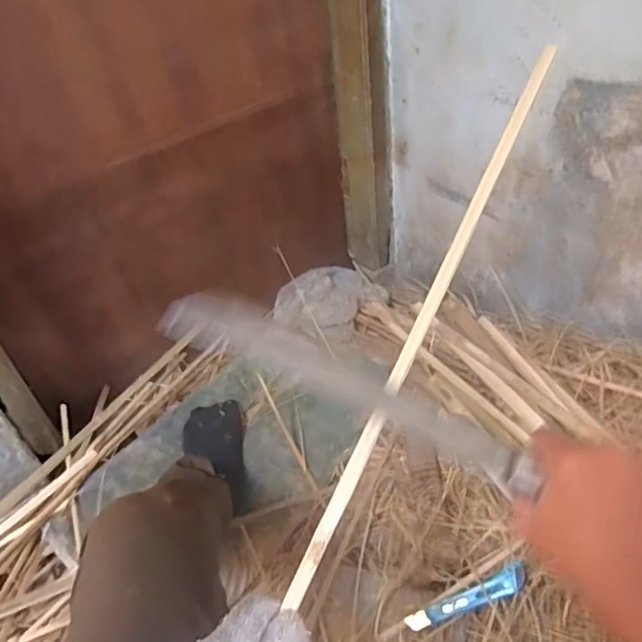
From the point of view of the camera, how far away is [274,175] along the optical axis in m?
1.15

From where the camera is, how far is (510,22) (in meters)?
0.85

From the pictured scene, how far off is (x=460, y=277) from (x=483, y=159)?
0.896 feet

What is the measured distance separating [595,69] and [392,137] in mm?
467

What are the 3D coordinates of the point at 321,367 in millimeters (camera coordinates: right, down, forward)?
(1, 96, 1133)

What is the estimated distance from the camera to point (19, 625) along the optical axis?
82.3 cm

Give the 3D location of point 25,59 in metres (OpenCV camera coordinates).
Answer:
(-0.429, -0.380, 0.799)

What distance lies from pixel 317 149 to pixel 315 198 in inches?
4.60

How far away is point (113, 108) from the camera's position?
92.4cm

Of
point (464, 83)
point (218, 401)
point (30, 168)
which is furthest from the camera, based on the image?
point (218, 401)

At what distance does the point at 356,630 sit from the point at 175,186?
2.697 ft

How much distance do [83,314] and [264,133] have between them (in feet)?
1.64

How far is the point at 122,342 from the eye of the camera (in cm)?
113.3

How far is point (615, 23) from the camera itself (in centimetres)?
74.3

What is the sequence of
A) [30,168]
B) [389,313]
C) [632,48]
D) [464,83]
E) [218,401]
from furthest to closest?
1. [389,313]
2. [218,401]
3. [464,83]
4. [30,168]
5. [632,48]

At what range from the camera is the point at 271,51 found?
101.7cm

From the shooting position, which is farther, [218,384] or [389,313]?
[389,313]

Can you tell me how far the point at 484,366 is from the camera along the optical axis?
96.6 centimetres

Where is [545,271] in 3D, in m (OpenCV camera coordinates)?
(0.421, -0.092, 1.030)

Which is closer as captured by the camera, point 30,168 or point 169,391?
point 30,168

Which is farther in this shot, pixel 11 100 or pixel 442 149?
pixel 442 149

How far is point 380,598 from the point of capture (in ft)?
2.54

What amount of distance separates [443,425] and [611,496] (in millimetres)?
109
